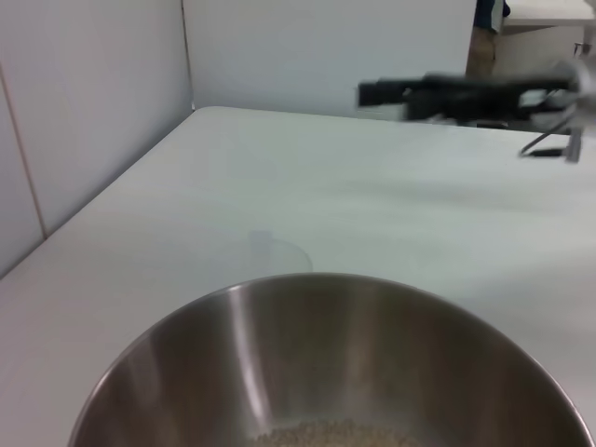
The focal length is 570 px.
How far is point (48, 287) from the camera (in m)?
0.480
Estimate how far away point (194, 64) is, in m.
0.838
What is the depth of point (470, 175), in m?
0.645
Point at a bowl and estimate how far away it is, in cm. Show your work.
Location: (267, 354)
Opposite edges: (331, 274), (331, 420)
Apparent span = 420 − 274 = 146 px
True span ≈ 9.2 cm
Distance = focal length × true span ÷ apparent span = 570 × 9.2 ÷ 146 = 35.9 cm
